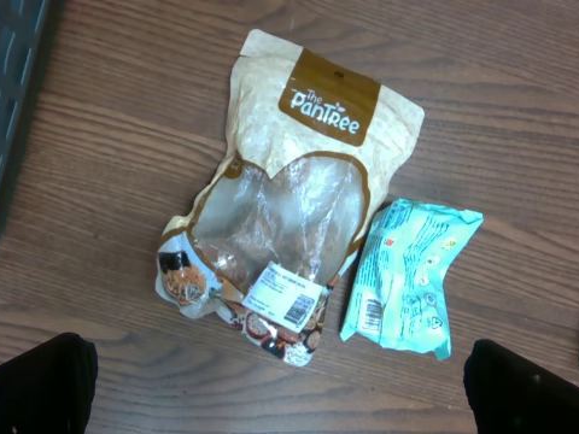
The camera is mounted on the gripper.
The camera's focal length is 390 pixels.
What vertical direction in the picture is the brown Pantree pouch from the teal packet, up or down?
up
In the direction the gripper is pointing, would moving 100mm take the fingertips beyond the brown Pantree pouch?
nope
The teal packet: which way does the brown Pantree pouch have to move to get there, right or left?
right
Would a 73mm advance of the gripper leave its fingertips short of the spot where they're even with the teal packet?
yep
